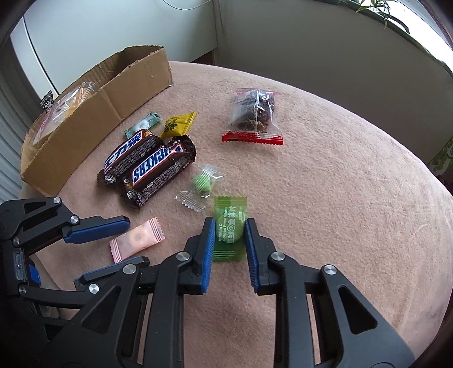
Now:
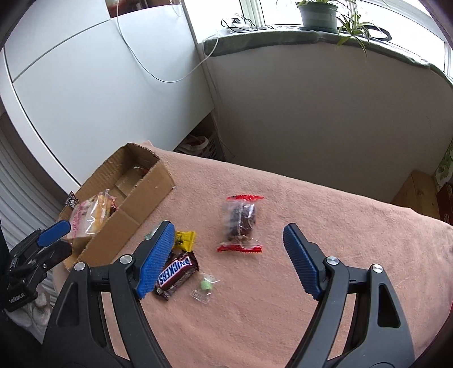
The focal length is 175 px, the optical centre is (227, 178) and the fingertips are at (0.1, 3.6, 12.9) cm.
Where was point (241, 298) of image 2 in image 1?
[254, 206]
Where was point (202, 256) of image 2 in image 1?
[200, 148]
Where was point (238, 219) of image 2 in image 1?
[255, 102]
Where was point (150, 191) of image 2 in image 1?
[144, 79]
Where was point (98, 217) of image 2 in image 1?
[74, 105]
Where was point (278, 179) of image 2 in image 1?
[295, 88]
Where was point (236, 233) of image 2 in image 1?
[252, 117]
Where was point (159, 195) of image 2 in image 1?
[152, 89]
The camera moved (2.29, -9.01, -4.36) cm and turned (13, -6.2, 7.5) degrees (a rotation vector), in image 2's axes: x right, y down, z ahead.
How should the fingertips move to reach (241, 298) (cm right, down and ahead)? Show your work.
In image 1: (254, 206)
Lens distortion: too large to triangulate
Depth ≈ 16.5 cm
Right of the camera ≈ 1.6 cm
Down from the camera ≈ 13.7 cm
From the fingertips = (right, down, depth) - fingertips = (1.6, 13.7, 16.5) - (0.1, 3.6, 12.9) = (1.5, 10.1, 3.6) cm
Between the fingers? no
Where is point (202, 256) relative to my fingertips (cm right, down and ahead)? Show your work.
In image 1: (200, 148)
Lens distortion: too large to triangulate
Depth ≈ 21.0 cm
Right of the camera ≈ -3.3 cm
Down from the camera ≈ 10.0 cm
From the fingertips = (right, down, depth) - fingertips = (-3.3, 10.0, 21.0) - (0.1, 3.6, 12.9) = (-3.4, 6.4, 8.1) cm
Between the fingers? no
